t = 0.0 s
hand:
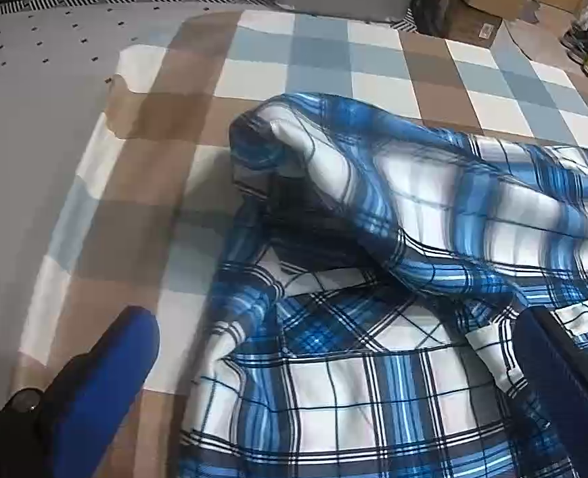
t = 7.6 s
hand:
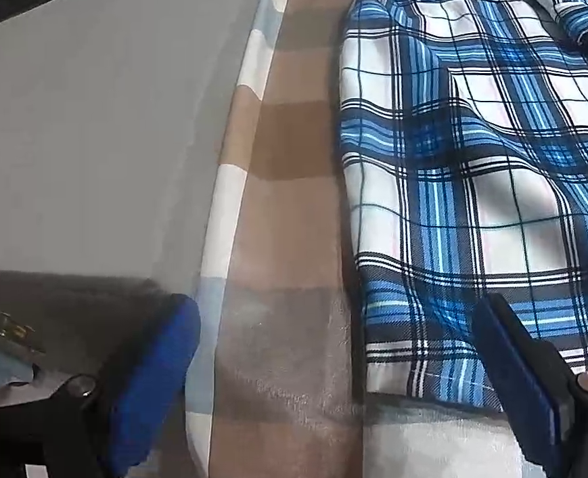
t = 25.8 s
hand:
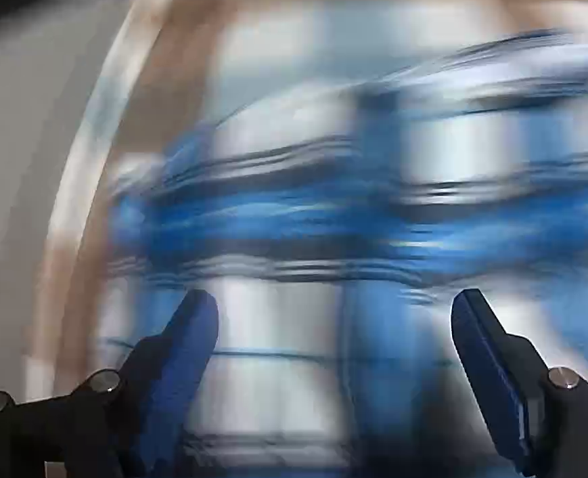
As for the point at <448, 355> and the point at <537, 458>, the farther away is the point at <448, 355>.
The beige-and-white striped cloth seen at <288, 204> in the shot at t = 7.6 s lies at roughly 20 cm from the camera.
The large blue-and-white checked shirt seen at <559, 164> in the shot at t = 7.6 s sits 18 cm from the camera.
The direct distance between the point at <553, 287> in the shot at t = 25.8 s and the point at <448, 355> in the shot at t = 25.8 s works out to 5 cm.
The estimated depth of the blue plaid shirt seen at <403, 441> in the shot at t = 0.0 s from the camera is 19 cm.
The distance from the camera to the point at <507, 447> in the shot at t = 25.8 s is 7 cm.
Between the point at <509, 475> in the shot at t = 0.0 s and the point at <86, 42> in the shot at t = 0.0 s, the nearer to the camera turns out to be the point at <509, 475> in the shot at t = 0.0 s.
